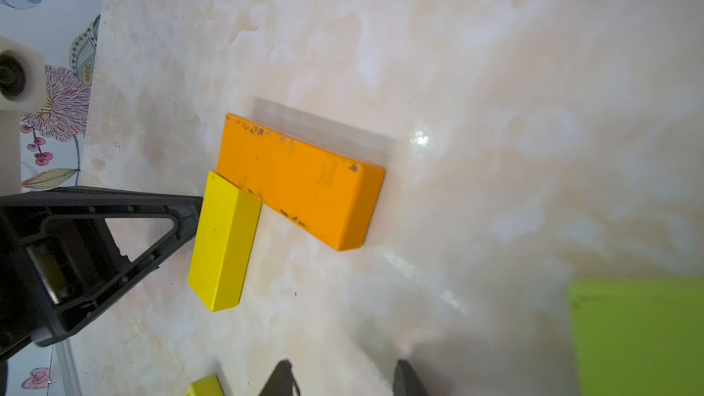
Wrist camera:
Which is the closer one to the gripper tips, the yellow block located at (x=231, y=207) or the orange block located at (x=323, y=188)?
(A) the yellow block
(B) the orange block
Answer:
(B)
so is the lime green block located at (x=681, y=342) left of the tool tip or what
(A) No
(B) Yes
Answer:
(A)
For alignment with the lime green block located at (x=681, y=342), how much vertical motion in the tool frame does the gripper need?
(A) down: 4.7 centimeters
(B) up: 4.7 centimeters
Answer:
(B)
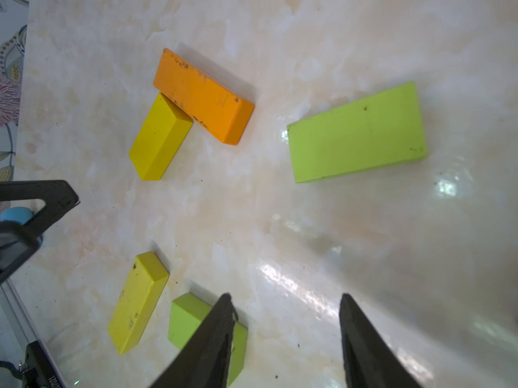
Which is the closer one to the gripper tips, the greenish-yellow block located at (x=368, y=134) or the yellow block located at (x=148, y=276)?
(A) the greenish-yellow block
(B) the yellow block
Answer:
(A)
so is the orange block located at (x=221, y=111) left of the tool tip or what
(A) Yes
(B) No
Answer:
(A)
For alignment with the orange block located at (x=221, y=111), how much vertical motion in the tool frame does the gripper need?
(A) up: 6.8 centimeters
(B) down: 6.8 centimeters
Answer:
(A)
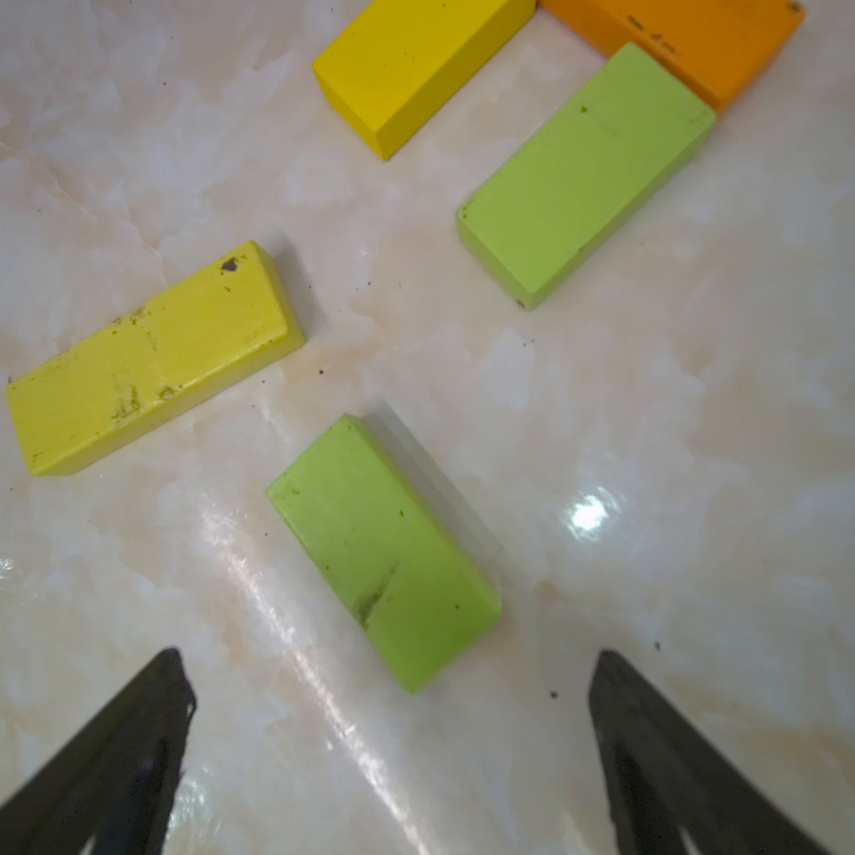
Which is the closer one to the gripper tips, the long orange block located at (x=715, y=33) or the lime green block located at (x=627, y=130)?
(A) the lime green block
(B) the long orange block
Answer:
(A)
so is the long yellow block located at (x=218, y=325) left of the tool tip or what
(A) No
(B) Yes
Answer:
(B)
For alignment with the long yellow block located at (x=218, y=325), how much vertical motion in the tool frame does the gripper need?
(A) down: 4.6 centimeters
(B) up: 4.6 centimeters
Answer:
(B)
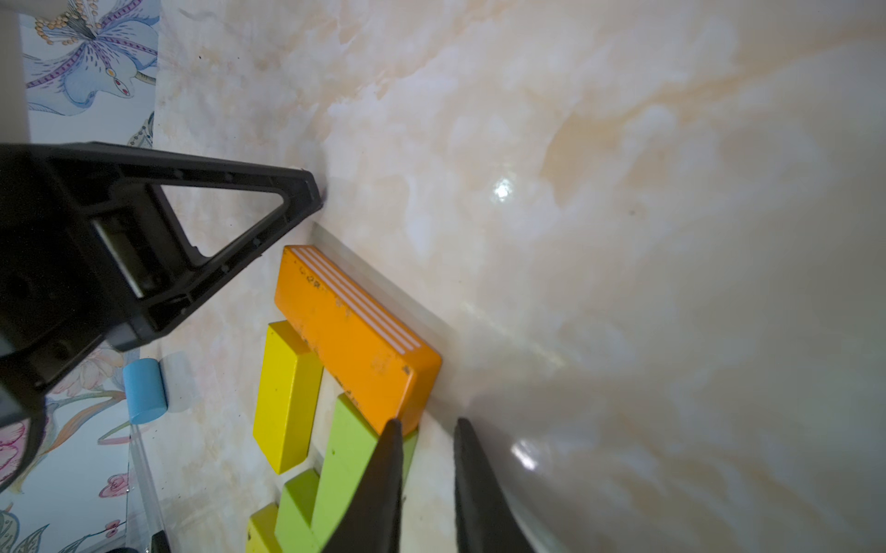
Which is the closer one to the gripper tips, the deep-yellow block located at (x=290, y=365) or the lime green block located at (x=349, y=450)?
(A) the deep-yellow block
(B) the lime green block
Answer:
(B)
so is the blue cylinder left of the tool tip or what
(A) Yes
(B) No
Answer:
(A)
